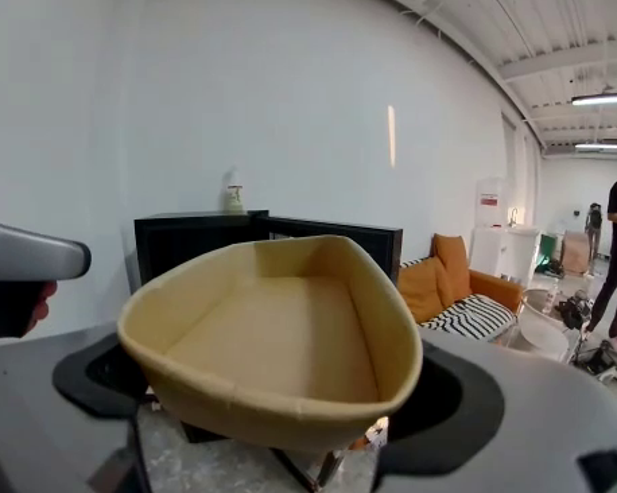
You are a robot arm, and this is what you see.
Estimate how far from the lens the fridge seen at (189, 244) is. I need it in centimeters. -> 55.9 centimetres.
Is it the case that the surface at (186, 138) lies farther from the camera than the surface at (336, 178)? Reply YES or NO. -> NO.
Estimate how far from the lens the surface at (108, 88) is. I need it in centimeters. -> 45.2 centimetres.
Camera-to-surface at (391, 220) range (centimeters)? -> 130.9 centimetres.
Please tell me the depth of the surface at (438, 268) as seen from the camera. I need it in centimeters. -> 138.4 centimetres.
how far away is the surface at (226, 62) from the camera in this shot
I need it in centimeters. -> 69.2 centimetres.
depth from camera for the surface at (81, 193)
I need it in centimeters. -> 47.7 centimetres.
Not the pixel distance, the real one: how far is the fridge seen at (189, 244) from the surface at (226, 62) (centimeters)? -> 88.7 centimetres.
